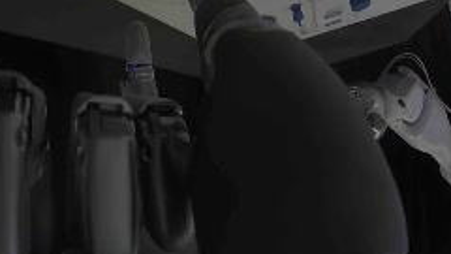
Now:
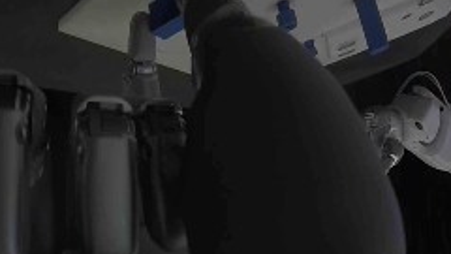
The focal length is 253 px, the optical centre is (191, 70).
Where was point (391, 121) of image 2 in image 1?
[375, 97]
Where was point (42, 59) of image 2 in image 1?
[34, 4]
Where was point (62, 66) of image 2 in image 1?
[54, 13]
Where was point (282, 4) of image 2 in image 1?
out of view
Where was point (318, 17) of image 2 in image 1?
out of view
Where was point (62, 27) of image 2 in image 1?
out of view
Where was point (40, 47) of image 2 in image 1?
out of view
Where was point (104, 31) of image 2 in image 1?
out of view
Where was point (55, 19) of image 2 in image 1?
out of view
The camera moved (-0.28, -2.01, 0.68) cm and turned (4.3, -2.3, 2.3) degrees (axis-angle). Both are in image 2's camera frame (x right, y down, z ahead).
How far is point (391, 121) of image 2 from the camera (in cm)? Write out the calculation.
Match in image 1: (375, 97)
Lens distortion: too large to triangulate
Depth by eye ~ 39.6 cm
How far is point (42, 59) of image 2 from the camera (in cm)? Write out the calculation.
Match in image 1: (34, 4)
Lens distortion: too large to triangulate
Depth by eye ~ 21.1 cm
